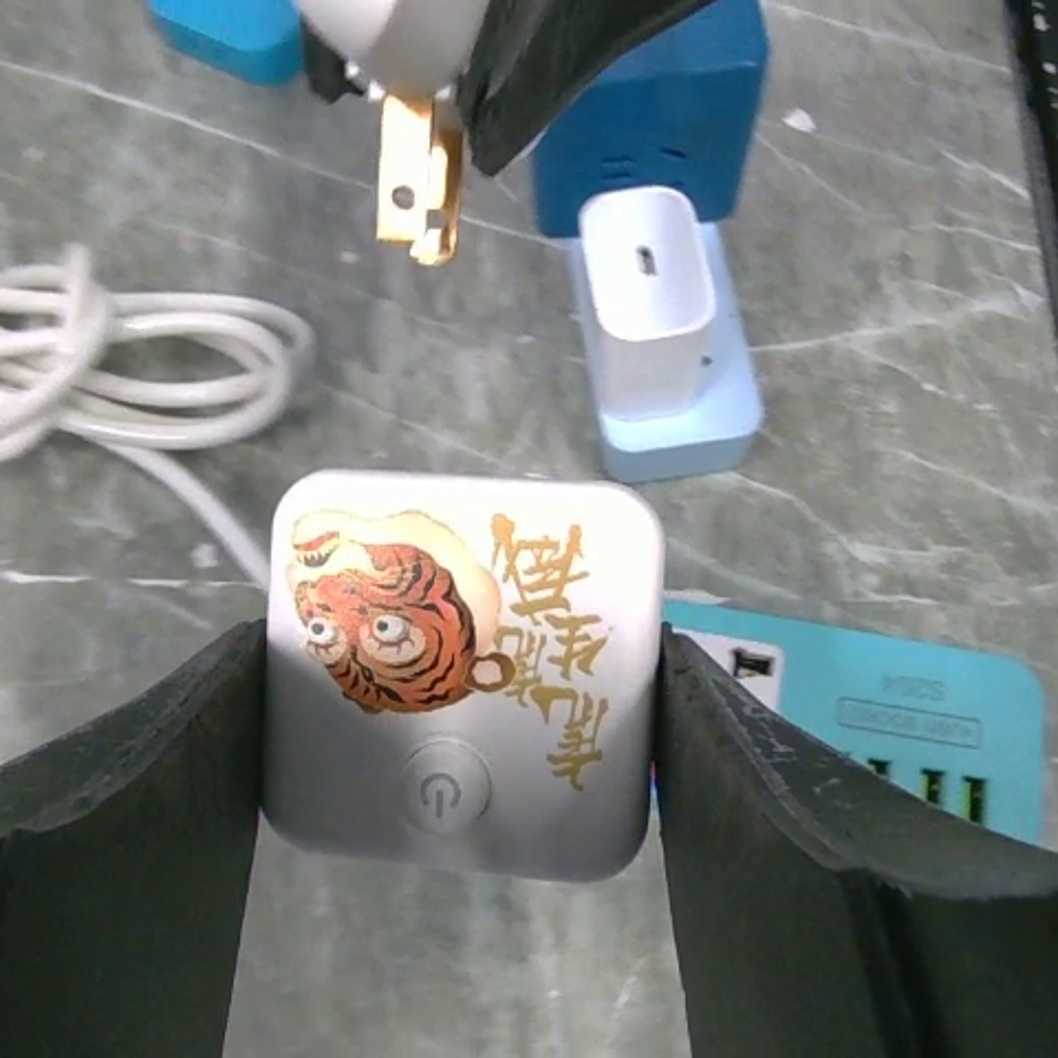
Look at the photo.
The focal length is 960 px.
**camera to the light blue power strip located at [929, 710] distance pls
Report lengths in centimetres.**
22.5

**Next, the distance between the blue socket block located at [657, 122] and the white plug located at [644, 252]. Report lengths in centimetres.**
3.9

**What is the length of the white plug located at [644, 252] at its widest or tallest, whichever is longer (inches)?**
2.3

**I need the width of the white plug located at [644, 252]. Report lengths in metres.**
0.029

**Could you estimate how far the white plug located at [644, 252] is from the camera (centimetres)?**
22.8

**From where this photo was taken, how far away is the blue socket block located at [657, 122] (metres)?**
0.240

